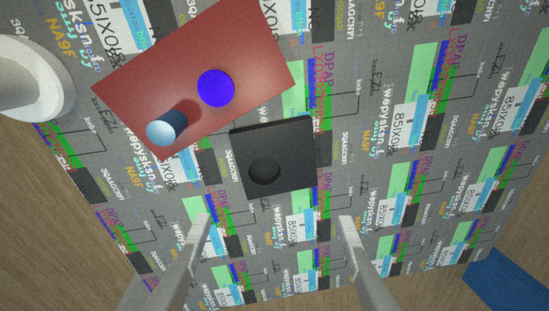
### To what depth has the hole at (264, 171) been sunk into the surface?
1.6 cm.

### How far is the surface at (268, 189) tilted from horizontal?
0°.

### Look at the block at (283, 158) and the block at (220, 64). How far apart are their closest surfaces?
1.3 cm.

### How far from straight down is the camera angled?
27°.

